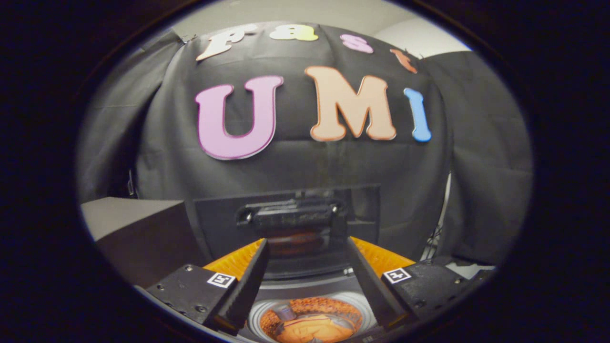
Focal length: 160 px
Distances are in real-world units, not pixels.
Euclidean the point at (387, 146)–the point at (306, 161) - 11.8 inches
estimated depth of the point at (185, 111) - 14.9 inches
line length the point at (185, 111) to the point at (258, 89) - 11.4 inches
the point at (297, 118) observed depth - 17.2 inches
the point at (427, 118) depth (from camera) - 20.8 inches
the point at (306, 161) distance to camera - 18.3 inches
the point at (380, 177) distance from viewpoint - 20.3 inches
